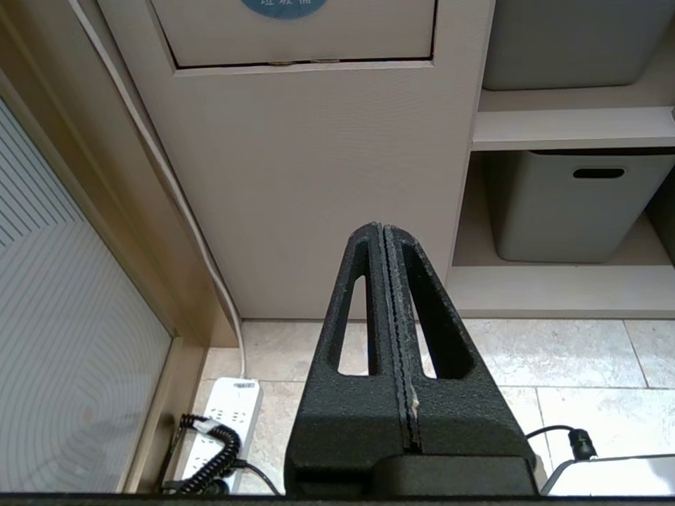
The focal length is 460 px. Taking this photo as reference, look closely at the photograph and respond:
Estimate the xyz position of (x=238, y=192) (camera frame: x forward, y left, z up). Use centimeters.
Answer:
(69.1, 14.8, 9.0)

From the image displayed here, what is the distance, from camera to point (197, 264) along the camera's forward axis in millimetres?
782

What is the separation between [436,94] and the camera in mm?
544

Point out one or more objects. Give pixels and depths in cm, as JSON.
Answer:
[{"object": "power strip", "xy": [225, 422], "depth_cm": 81.6}]

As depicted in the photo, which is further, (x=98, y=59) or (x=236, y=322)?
(x=236, y=322)

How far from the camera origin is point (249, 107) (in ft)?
1.886

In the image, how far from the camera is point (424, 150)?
609mm

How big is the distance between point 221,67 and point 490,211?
708mm

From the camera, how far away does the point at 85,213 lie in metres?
0.597

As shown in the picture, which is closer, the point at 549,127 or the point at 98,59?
the point at 98,59

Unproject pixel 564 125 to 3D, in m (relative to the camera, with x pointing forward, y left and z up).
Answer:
(0.625, -0.308, 0.173)

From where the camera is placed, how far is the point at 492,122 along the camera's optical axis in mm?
638

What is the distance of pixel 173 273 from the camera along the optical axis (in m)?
0.776

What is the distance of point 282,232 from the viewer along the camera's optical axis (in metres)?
0.751

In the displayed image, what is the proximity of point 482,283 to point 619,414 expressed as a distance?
13.05 inches

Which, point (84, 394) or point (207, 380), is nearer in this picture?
point (84, 394)

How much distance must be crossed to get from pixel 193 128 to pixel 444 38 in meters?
0.328

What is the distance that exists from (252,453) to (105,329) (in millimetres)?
344
